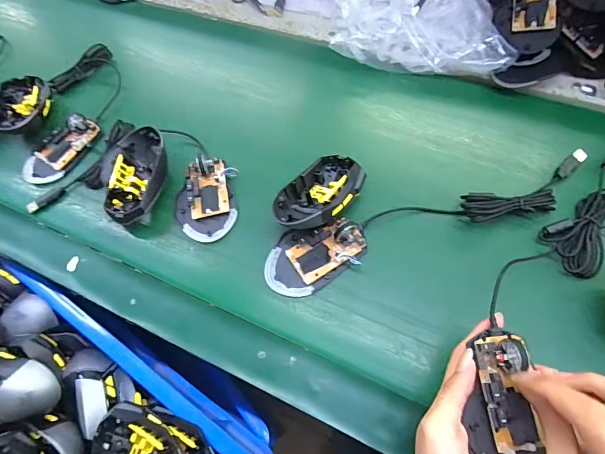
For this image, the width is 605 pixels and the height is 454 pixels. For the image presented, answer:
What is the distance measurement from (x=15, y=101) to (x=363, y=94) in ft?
1.60

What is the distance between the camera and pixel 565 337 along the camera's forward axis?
0.37 meters

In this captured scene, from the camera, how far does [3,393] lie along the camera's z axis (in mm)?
376

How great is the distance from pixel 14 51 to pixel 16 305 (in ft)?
1.36

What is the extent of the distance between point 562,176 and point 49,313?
625mm

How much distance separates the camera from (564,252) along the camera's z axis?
37.7 centimetres

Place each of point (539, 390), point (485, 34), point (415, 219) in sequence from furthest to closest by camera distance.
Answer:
point (485, 34) > point (415, 219) > point (539, 390)

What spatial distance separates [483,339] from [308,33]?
1.578ft

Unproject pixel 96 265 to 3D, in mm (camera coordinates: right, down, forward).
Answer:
(-238, 44, 434)

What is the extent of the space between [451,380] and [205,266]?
0.885 ft

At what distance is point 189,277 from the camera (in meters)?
0.42

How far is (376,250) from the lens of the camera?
0.41 m

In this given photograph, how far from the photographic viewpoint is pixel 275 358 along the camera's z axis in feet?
1.20

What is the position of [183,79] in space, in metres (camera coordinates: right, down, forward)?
(-0.172, -0.213, 0.543)

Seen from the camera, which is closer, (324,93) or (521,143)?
(521,143)

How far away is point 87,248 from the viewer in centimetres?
44.5

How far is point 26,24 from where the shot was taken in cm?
62.8

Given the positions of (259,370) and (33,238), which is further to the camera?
(33,238)

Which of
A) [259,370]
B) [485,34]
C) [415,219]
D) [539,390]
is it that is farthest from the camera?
[485,34]

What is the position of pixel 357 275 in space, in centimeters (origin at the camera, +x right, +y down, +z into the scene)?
(5.8, 5.1, 39.7)

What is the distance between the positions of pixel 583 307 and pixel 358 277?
211mm

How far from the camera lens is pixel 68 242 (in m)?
0.45

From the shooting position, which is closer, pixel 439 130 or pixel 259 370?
pixel 259 370
